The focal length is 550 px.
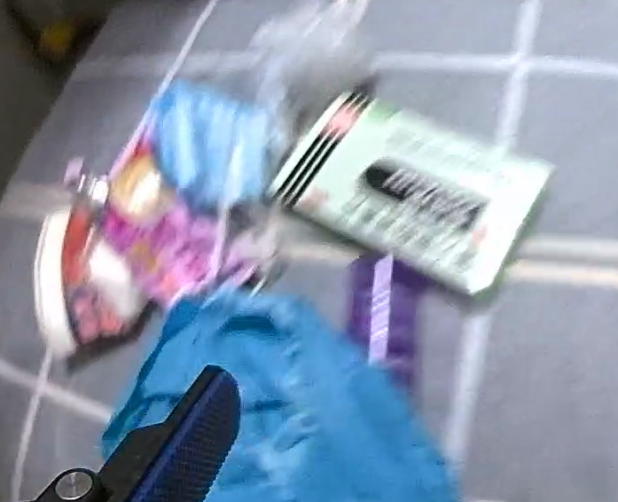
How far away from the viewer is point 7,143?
665mm

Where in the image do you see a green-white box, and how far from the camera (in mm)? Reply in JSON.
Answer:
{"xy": [418, 190], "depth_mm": 260}

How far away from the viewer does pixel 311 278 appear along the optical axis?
283 mm

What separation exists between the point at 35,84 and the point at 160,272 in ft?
1.839

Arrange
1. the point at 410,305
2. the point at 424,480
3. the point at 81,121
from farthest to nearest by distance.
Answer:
the point at 81,121 → the point at 410,305 → the point at 424,480

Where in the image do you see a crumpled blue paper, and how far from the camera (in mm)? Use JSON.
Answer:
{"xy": [303, 487], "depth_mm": 201}

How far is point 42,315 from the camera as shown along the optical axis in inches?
11.56

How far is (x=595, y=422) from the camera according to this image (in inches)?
8.07

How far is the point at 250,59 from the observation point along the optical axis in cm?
36.6

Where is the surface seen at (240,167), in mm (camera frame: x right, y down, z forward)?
(-38, -44, 293)

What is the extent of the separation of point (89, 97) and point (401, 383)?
341mm

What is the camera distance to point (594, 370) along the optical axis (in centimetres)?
21.4

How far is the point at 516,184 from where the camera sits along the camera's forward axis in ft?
0.798

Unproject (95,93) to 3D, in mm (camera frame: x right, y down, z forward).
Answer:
(-180, -122, 410)

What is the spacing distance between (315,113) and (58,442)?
0.249 meters

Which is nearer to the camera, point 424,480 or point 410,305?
point 424,480

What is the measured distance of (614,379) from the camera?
20.9cm

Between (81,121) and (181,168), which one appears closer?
(181,168)

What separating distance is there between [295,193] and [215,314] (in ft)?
0.265
